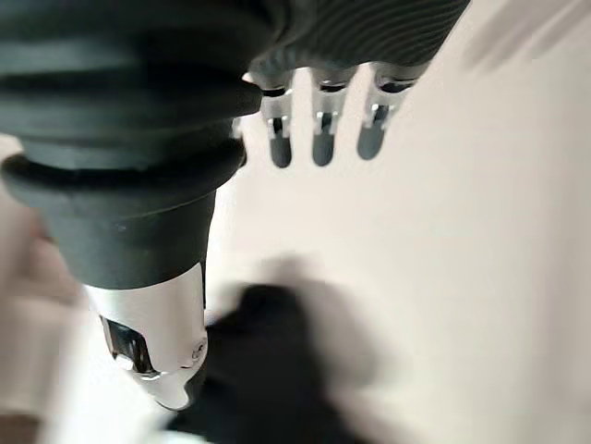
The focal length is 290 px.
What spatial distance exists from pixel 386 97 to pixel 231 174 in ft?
0.374

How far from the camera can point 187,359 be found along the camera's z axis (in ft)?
0.361

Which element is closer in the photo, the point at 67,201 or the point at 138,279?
the point at 67,201

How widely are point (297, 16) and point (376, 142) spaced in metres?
0.139

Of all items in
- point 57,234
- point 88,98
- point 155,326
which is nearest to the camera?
point 88,98

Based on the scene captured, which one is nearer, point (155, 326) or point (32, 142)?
point (32, 142)

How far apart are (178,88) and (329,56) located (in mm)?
53

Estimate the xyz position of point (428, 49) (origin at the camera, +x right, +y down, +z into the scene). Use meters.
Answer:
(0.045, -0.057, 0.090)

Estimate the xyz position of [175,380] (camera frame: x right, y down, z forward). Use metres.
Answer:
(-0.041, 0.056, 0.113)

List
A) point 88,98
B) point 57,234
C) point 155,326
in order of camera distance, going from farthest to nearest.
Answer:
point 155,326, point 57,234, point 88,98

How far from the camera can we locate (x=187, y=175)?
6.3cm

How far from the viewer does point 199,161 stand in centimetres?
6.5

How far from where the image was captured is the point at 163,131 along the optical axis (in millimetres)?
54

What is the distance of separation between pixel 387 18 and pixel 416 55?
22 millimetres

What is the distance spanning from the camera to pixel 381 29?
0.077m

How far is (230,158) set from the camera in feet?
0.234

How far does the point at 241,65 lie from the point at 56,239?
5.8cm

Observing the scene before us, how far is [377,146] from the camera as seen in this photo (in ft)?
0.655

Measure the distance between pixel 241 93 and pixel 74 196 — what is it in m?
0.039

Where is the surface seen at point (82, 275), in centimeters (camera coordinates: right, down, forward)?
(-5.1, 1.0, 7.5)

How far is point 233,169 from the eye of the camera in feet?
0.241

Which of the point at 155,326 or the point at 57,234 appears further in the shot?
the point at 155,326

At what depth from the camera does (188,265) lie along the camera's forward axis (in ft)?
0.277
